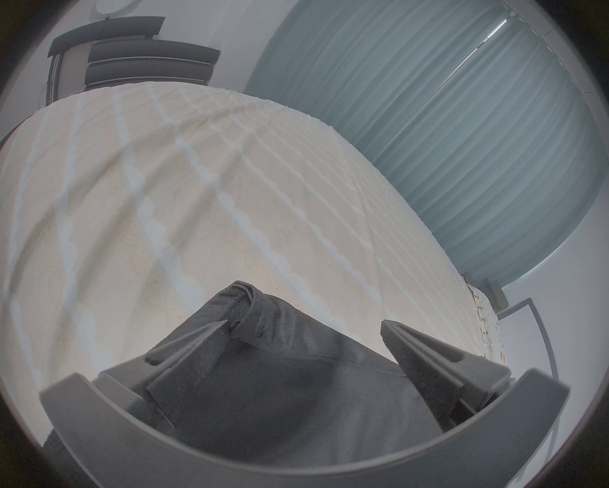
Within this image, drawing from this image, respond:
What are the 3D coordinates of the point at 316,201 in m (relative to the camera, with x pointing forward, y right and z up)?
(0.252, 0.021, 0.066)

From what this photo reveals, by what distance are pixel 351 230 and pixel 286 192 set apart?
4.75 inches

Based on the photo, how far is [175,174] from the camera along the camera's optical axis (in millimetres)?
134

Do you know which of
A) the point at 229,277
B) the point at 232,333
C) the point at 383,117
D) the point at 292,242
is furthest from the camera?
the point at 383,117

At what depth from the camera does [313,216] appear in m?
0.223

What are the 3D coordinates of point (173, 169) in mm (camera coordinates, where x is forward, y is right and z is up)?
(135, -135, 77)

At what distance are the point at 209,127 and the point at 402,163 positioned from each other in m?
1.316

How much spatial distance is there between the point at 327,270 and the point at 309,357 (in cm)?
9.4

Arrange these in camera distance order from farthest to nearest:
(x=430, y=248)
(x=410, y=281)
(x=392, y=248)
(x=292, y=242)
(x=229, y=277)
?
(x=430, y=248) → (x=392, y=248) → (x=410, y=281) → (x=292, y=242) → (x=229, y=277)

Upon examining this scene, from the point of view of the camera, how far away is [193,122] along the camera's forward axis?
0.630ft

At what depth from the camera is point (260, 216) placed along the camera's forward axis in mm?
170

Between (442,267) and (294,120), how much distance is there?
0.836 metres

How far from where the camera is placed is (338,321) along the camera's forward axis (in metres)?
0.149

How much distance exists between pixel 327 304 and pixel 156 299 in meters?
0.141

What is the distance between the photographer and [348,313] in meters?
0.162

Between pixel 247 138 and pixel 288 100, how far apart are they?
1585 millimetres

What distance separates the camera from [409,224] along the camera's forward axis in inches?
22.48

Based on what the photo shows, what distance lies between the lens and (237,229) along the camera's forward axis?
0.477 ft

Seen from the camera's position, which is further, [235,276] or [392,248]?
[392,248]

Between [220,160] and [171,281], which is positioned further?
[220,160]

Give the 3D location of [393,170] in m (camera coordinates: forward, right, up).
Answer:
(1.126, 0.704, 0.569)

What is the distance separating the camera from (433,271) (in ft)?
1.469
